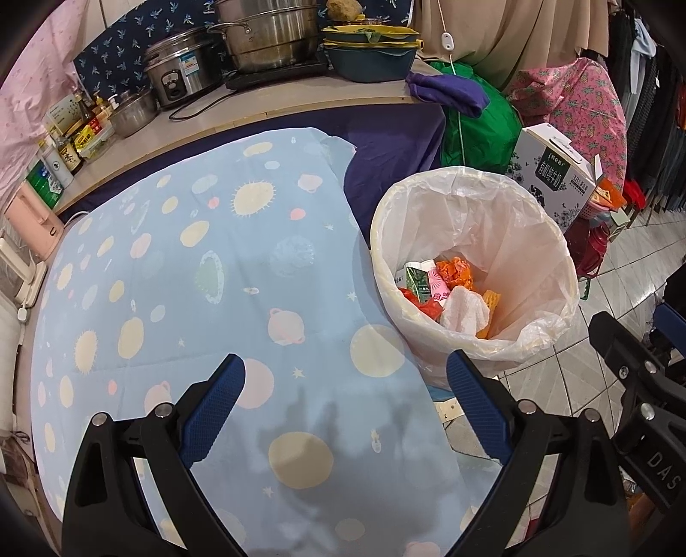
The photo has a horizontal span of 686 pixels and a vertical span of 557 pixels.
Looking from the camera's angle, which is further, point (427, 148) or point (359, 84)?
point (427, 148)

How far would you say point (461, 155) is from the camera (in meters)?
0.67

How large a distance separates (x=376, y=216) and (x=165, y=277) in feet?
0.88

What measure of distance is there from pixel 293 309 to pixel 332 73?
668mm

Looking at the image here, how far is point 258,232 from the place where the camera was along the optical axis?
0.30m

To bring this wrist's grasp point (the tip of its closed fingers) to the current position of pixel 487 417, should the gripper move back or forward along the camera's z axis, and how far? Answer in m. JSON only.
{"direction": "back", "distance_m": 0.061}

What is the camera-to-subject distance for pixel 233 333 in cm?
23.8

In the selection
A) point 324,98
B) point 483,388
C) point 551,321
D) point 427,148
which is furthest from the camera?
point 427,148

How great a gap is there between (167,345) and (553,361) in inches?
50.62

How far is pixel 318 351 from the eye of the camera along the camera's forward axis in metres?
0.23

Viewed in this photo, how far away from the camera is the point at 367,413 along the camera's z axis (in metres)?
0.20

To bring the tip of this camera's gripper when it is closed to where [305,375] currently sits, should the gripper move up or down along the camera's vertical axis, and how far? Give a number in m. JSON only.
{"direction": "down", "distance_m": 0.050}

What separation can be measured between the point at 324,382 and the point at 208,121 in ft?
1.92

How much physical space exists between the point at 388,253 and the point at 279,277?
0.402 ft

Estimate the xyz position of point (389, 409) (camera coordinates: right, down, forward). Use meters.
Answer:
(0.039, 0.112, 0.202)

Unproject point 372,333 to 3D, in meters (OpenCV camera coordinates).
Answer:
(0.027, 0.051, 0.238)

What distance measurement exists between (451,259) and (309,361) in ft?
0.93

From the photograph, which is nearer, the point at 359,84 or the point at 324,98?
the point at 324,98

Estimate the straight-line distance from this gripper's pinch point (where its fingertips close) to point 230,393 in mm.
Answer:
60

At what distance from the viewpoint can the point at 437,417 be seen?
197 millimetres

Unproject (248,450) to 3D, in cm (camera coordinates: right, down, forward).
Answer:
(-8.2, 14.8, 18.0)

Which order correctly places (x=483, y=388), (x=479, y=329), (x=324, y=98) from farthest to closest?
(x=324, y=98), (x=479, y=329), (x=483, y=388)

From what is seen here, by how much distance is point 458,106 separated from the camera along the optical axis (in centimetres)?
43.1

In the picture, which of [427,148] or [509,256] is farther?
[427,148]

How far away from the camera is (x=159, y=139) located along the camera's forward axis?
0.47 m

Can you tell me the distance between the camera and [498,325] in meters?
0.35

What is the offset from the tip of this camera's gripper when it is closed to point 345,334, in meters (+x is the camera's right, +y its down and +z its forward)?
(0.002, 0.017, 0.107)
